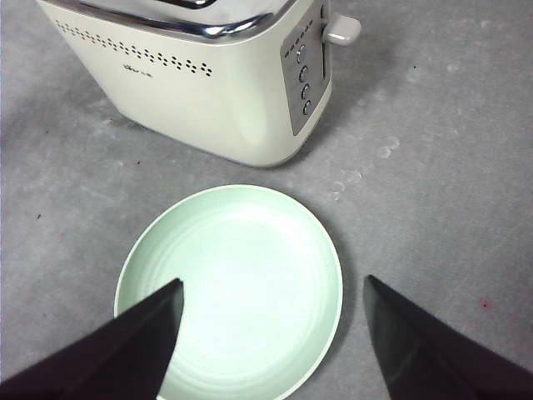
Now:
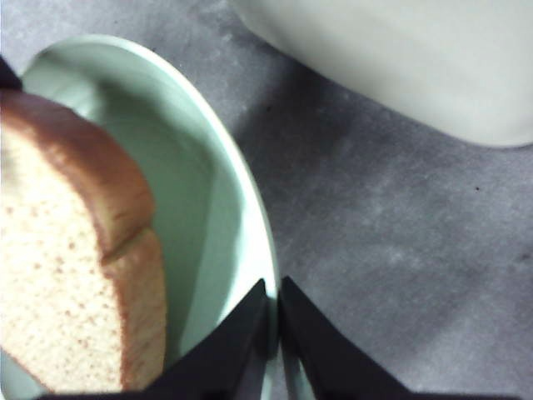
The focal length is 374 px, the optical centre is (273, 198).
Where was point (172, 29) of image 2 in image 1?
[63, 117]
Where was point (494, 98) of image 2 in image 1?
[249, 135]
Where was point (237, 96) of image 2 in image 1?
[115, 156]
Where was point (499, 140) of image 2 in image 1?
[264, 161]
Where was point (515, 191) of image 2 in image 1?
[280, 191]
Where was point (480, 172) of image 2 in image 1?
[263, 184]
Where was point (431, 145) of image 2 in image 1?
[238, 173]
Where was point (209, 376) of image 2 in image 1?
on the gripper
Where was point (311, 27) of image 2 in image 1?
[161, 106]
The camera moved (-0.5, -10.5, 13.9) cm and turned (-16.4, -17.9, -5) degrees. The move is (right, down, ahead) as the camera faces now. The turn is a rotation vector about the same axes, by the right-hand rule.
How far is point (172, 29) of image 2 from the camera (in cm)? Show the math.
Match in image 1: (63, 117)
Lens distortion: small
With the camera's turn undone = (63, 117) rotated by (16.4, 17.9, 5) degrees = (196, -3)
Disparity in y = -3 − 29 = -32 px
Pixels from centre = -3 − 198 = -201 px
Depth = (focal length × move down − pixels from centre × move ahead) / disparity = (374 × (-10.5) − (-201) × 13.9) / (-32) = (-3927 − (-2793.9)) / (-32) = -1133.1 / (-32) = 35.4 cm
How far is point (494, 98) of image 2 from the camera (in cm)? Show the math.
Match in image 1: (249, 135)
Lens distortion: small
With the camera's turn undone = (249, 135) rotated by (16.4, 17.9, 5) degrees = (384, 14)
Disparity in x = 384 − 494 = -110 px
Pixels from centre = 384 − 273 = 111 px
Depth = (focal length × move right − pixels from centre × move ahead) / disparity = (374 × (-0.5) − 111 × 13.9) / (-110) = (-187 − 1542.9) / (-110) = -1729.9 / (-110) = 15.7 cm
